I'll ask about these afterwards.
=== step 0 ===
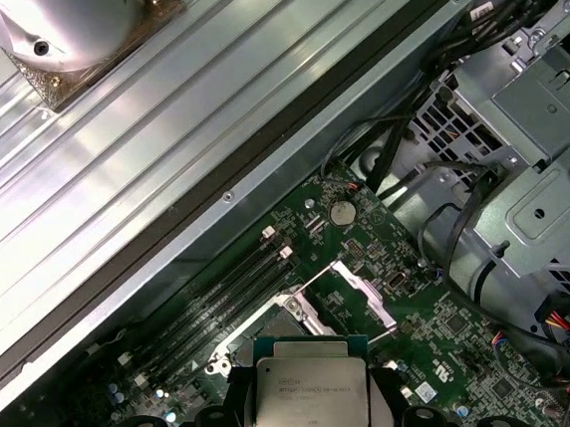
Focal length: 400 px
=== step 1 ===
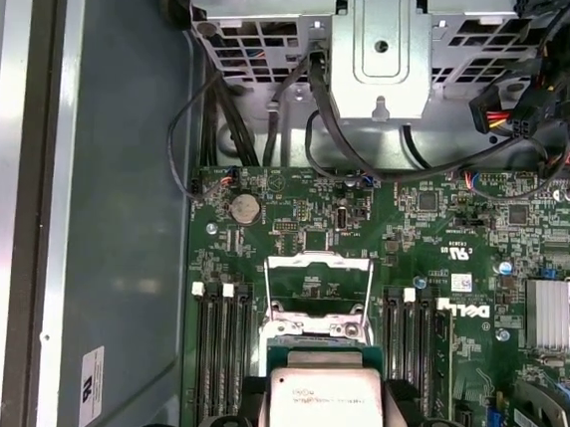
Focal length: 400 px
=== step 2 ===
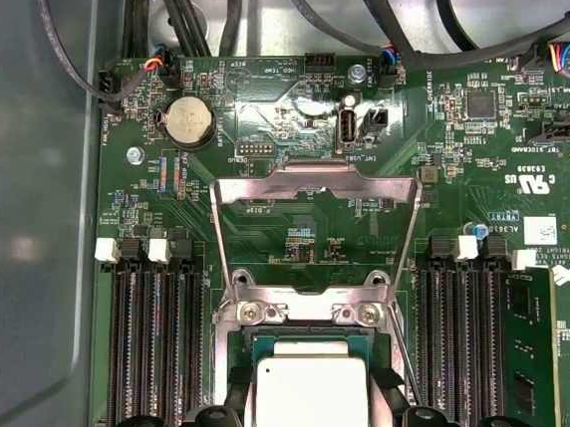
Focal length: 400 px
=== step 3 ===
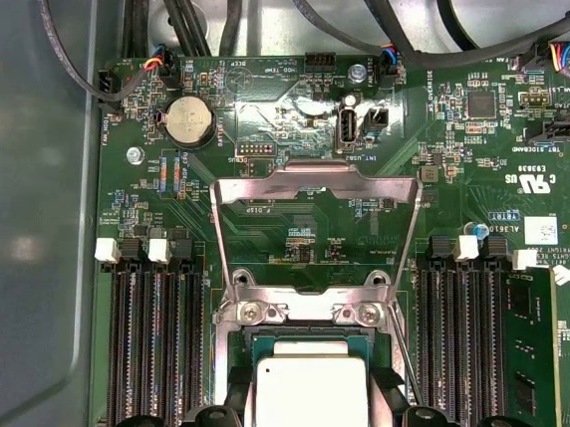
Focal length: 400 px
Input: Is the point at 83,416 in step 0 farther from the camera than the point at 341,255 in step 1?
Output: yes
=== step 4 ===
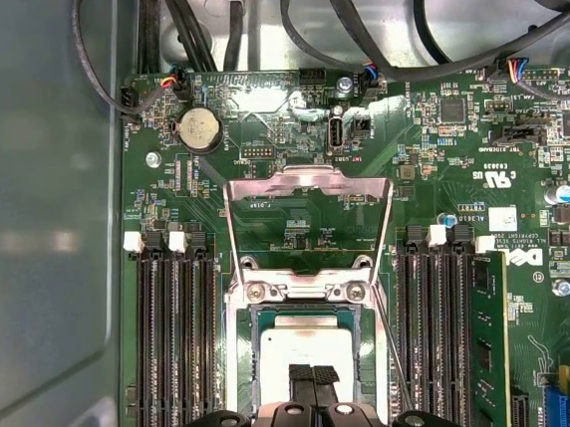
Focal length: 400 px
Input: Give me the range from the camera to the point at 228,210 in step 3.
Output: 16.4 cm
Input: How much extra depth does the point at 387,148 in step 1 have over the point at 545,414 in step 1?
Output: 7.6 cm
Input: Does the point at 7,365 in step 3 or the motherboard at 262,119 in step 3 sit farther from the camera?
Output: the motherboard at 262,119 in step 3
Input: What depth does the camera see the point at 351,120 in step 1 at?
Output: 19.3 cm
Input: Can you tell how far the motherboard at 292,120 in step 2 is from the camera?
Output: 16.8 cm
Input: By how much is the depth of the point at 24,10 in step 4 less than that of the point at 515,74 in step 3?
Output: 3.7 cm
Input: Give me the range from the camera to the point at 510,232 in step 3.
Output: 16.1 cm
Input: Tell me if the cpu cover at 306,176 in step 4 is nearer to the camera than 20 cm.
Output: yes
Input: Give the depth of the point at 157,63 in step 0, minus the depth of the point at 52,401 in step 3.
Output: 22.7 cm
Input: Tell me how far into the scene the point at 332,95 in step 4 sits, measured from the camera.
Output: 19.4 cm
